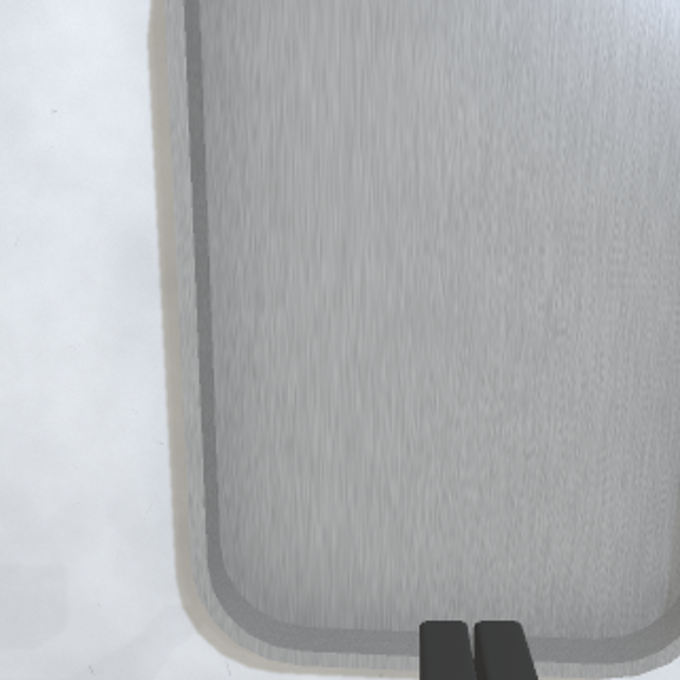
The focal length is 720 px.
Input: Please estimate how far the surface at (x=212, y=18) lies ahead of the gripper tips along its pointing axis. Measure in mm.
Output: 198 mm
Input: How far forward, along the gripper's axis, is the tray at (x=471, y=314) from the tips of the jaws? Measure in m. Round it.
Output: 0.20 m
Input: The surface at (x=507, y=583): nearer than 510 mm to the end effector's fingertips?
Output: yes
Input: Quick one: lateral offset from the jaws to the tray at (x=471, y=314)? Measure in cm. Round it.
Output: 2 cm right
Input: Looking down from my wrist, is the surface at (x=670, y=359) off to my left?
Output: no
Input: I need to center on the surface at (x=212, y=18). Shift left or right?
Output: left
